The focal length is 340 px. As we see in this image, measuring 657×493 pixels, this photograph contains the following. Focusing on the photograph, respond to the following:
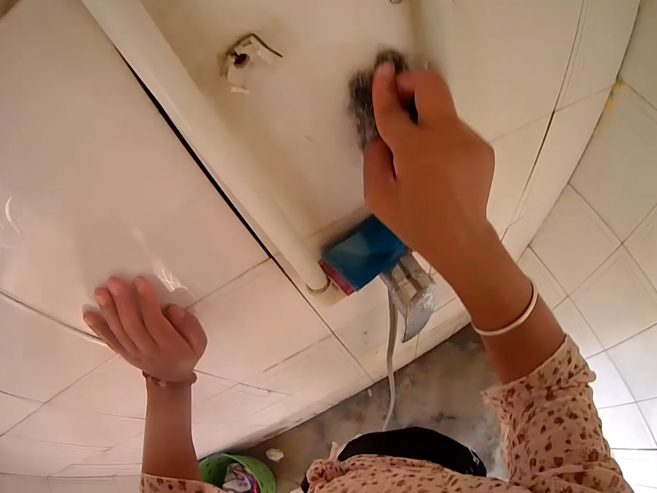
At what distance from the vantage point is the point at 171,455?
28.9cm

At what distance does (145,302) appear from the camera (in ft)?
0.824

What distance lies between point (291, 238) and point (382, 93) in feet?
0.479

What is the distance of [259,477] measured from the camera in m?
1.057

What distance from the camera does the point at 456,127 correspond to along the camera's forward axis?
177mm

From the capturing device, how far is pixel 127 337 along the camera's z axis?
0.839 feet

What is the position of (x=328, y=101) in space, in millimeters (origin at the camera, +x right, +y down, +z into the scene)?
(-1, -99, 213)

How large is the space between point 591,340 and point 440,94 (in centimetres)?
91.4

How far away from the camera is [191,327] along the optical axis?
1.007 ft

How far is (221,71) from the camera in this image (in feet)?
0.520

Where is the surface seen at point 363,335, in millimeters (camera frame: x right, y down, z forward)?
(71, 180, 660)

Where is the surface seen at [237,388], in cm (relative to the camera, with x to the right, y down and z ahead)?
(-17.5, 26.8, 58.1)

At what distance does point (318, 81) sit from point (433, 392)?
1379 mm

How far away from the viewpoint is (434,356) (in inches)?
53.27

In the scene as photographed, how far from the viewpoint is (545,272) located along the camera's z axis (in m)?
0.831

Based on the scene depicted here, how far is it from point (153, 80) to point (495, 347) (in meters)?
0.325

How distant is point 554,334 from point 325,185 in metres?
0.244
